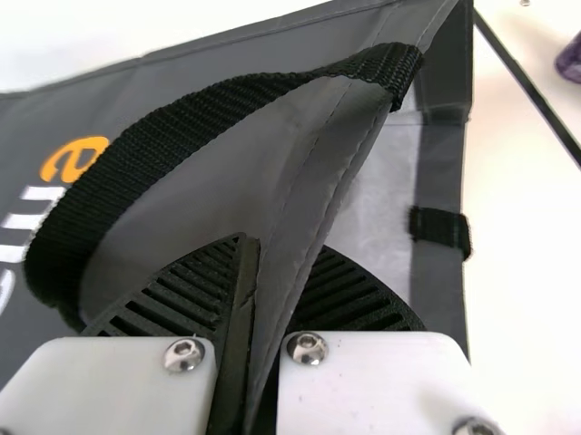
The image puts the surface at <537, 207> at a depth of 0.40 metres.
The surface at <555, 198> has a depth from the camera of 0.41 metres.
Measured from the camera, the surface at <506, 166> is 0.42 metres away.
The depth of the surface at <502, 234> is 0.39 metres.
